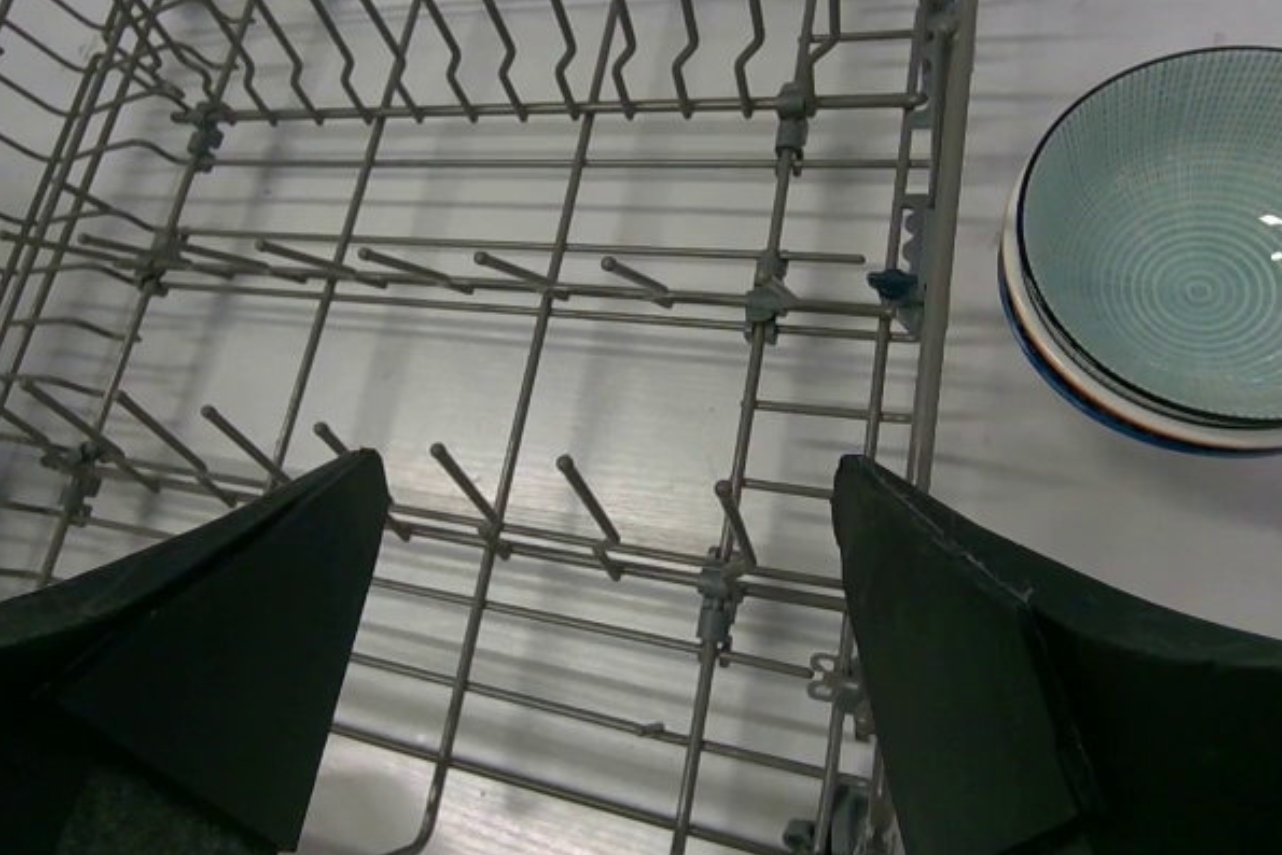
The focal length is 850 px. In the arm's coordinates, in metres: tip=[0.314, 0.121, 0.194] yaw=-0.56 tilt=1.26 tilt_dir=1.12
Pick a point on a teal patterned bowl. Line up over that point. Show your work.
Teal patterned bowl: pixel (1164, 188)
Spot straight below the gripper: (767, 580)
Error right in the picture ≈ 0.138 m
Error up in the picture ≈ 0.114 m
Picture right, in the arm's axes = (cos(yaw), sin(yaw)) = (cos(-0.56), sin(-0.56)) = (0.847, -0.531)
Picture up, in the arm's axes = (-sin(yaw), cos(yaw)) = (0.531, 0.847)
Move = error right · picture right + error up · picture up = 0.138 · (0.847, -0.531) + 0.114 · (0.531, 0.847) = (0.177, 0.023) m
New position = tip + move = (0.314, 0.121) + (0.177, 0.023) = (0.491, 0.144) m
Distance to move = √(0.177² + 0.023²) = 0.178 m
Lined up before moving (within 0.02 m)? 0.178 ≥ 0.02, so no
